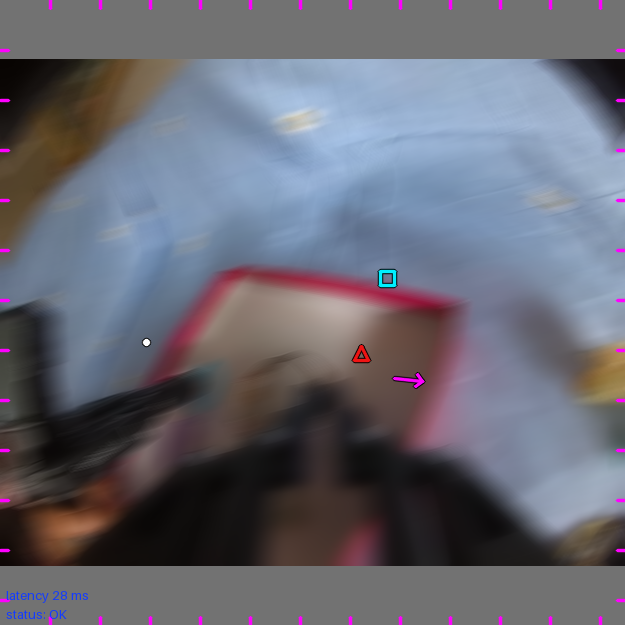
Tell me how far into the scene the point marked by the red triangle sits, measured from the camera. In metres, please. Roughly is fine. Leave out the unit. 0.15
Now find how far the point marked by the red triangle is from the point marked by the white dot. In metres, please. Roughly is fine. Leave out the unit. 0.37
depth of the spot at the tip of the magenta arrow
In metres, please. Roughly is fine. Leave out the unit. 0.12
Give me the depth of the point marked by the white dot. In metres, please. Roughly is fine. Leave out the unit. 0.34
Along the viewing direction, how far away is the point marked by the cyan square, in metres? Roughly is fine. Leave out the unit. 0.18
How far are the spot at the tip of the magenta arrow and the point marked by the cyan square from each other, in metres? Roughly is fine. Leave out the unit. 0.09
